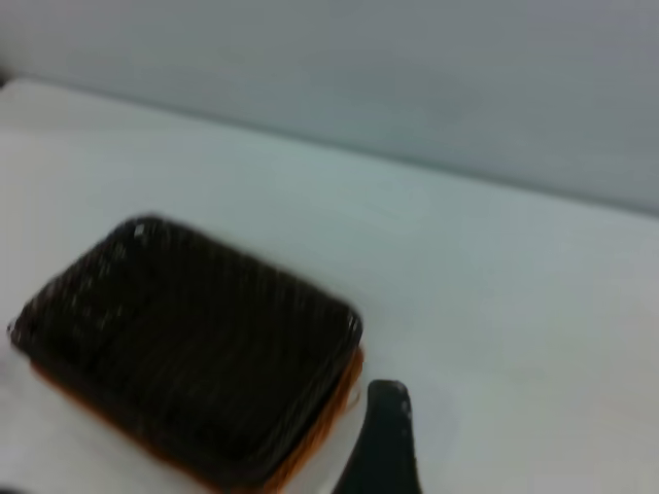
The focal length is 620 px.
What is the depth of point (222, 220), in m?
0.834
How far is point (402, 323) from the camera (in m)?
0.721
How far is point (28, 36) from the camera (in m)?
0.975
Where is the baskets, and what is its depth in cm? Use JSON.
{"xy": [186, 351], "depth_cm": 69.1}
